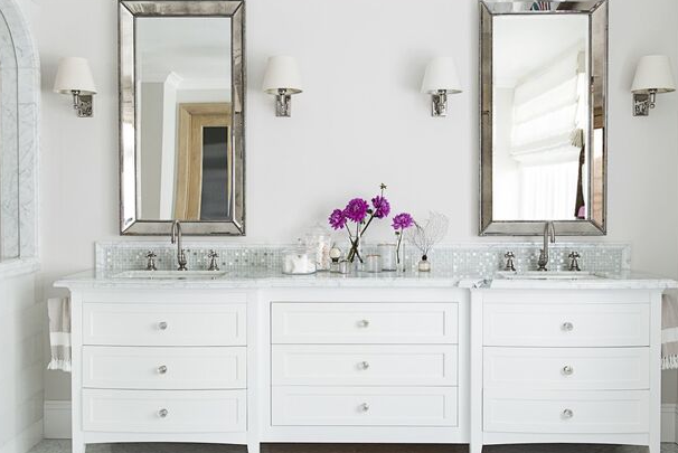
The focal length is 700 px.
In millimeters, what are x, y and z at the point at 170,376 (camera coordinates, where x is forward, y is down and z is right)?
(2989, 642, -721)

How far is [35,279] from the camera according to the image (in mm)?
3437

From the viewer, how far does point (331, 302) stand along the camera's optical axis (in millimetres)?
3024

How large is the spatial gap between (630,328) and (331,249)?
4.49 ft

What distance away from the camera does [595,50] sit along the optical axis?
3.46m

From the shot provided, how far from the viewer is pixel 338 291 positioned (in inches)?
119

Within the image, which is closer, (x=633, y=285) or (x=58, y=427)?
(x=633, y=285)

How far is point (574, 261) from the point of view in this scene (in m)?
3.44

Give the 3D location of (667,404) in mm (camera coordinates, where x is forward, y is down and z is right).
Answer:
(3522, 885, 1633)

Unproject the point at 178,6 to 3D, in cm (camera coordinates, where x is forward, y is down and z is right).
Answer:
(346, -109, -79)

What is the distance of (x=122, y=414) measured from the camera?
3.00 metres

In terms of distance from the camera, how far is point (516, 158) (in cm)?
347

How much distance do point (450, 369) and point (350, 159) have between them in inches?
45.0

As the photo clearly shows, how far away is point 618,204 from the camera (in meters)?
3.51

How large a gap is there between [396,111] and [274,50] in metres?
0.68

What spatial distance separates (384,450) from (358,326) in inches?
27.6

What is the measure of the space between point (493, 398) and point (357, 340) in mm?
636

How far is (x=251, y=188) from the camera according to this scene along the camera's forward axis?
138 inches

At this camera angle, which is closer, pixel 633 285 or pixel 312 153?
pixel 633 285

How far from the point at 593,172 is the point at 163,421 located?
2.33 metres
